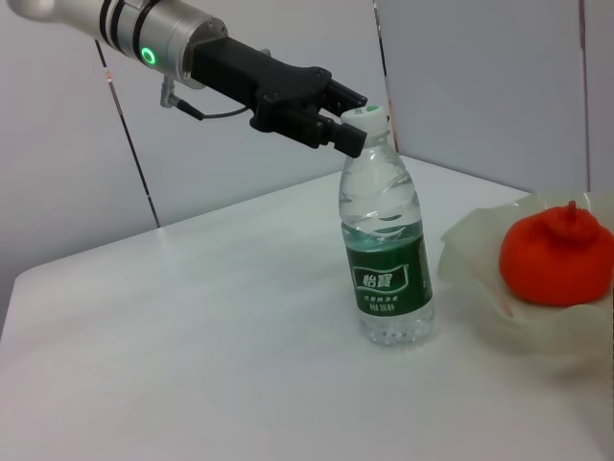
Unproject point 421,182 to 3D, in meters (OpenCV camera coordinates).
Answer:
(0.151, -0.069, 0.814)

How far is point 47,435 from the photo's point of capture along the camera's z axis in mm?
443

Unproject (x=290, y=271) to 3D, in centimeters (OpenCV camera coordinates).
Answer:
(-2.5, 4.3, 63.0)

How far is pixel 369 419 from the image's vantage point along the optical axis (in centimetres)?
38.4

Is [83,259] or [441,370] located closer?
[441,370]

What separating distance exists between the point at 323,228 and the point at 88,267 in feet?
1.036

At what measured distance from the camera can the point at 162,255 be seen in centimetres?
75.5

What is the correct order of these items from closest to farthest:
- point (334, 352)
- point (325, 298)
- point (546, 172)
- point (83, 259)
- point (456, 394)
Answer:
1. point (456, 394)
2. point (334, 352)
3. point (325, 298)
4. point (546, 172)
5. point (83, 259)

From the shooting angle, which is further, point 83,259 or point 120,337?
point 83,259

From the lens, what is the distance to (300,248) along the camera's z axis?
685 millimetres

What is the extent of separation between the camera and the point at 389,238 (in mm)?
410

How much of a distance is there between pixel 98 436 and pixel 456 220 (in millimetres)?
431

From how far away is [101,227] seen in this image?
854mm

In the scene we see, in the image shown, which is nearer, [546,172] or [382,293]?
[382,293]

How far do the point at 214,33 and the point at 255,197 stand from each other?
49.7cm

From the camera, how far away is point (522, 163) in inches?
27.09

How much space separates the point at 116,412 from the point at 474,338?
11.06 inches

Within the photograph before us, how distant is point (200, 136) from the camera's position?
859 millimetres

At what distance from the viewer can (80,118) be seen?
2.616 feet

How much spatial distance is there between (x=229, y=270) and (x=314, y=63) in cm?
37.6

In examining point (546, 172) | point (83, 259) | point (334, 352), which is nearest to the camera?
point (334, 352)

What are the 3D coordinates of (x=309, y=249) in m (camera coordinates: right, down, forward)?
(-0.005, 0.020, 0.676)

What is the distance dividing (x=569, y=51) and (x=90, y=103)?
59.5cm
